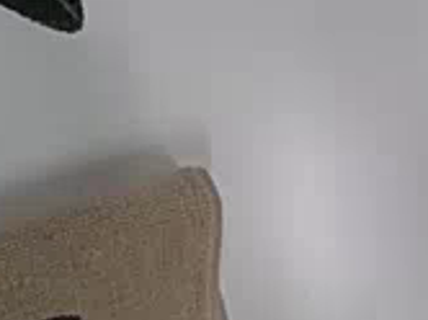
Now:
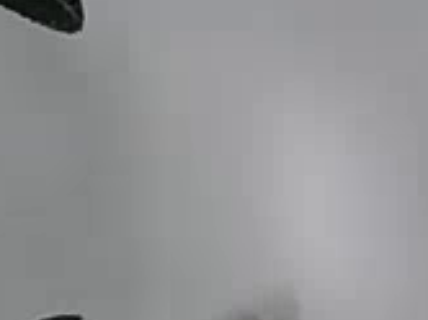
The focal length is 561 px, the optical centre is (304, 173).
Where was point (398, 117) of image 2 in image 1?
[374, 126]
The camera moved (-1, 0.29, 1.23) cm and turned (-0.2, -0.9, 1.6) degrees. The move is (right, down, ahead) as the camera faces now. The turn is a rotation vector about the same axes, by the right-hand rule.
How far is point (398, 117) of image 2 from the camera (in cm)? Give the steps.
Match in image 1: (374, 126)
Lens distortion: small
Corrected for the turn = (374, 126) rotated by (0.2, 0.9, -1.6) degrees = (382, 122)
Parallax in x = 382 - 398 = -16 px
Pixels from centre = 382 - 304 = 78 px
Depth = (focal length * move right - pixels from centre * move ahead) / parallax = (561 * (-1) - 78 * 1.23) / (-16) = (-561 - 95.94) / (-16) = -656.94 / (-16) = 41.1 cm
